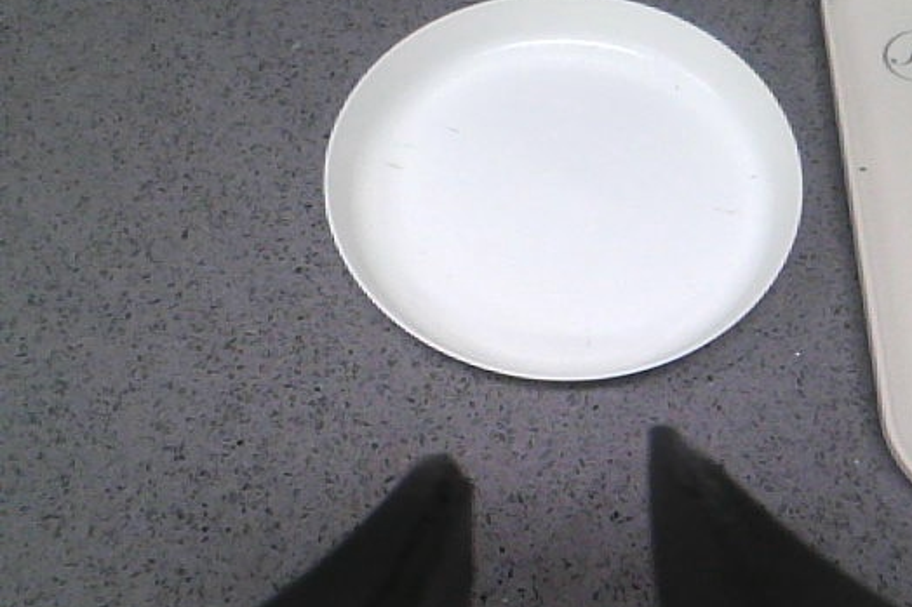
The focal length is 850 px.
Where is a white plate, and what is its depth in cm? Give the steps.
Position in the image: (563, 174)
Opposite edges: (326, 186), (799, 186)
Size in pixels = 799 − 326 = 473 px
Actual size ≈ 18.4 cm
Distance = focal length × actual size ÷ size in pixels = 850 × 18.4 ÷ 473 = 33.1 cm
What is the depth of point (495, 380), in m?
0.31
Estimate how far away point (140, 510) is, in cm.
28.9
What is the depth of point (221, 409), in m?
0.31
